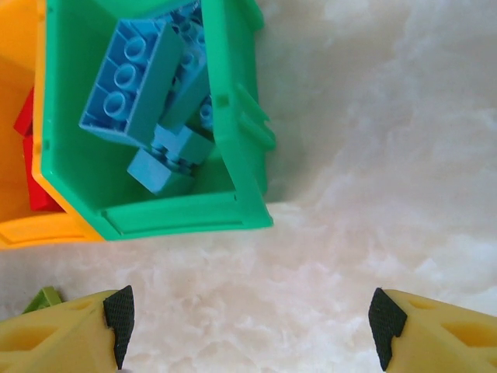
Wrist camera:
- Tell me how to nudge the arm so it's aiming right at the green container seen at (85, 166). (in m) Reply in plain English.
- You'd go 0.103 m to the left and 0.002 m up.
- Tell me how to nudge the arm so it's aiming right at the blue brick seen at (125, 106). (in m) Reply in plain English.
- You'd go 0.062 m to the left and 0.043 m up.
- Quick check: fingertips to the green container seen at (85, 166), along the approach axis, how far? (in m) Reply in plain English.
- 0.112 m ahead.
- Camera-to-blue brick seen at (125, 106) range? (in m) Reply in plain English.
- The depth is 0.153 m.
